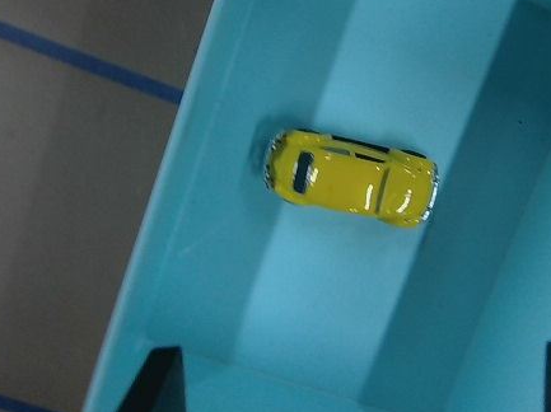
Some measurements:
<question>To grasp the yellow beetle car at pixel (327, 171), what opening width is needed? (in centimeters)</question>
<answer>I'd put it at 4.6 cm.</answer>
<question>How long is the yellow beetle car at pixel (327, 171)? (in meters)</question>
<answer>It measures roughly 0.110 m.</answer>
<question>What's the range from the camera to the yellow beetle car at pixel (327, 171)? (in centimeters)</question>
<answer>I'd say 35.6 cm.</answer>
